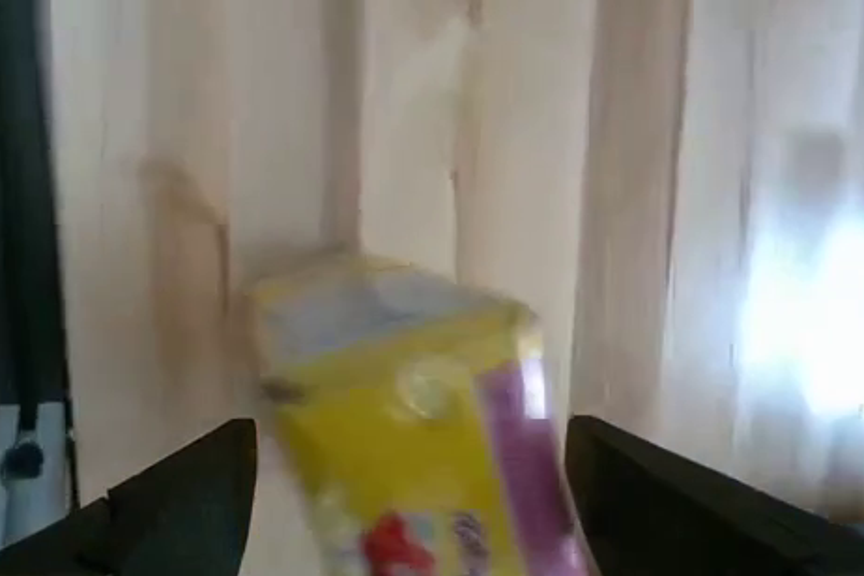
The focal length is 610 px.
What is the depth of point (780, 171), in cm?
25.3
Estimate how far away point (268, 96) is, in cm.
19.2
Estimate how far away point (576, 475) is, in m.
0.102
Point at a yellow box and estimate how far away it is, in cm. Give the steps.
Pixel: (416, 459)
Endpoints: (303, 497), (554, 446)
Apparent size = sqrt((554 - 303)**2 + (497 - 446)**2) = 256 px
Physical size ~ 4.3 cm
Depth = focal length * physical size / apparent size = 610 * 4.3 / 256 = 10.2 cm
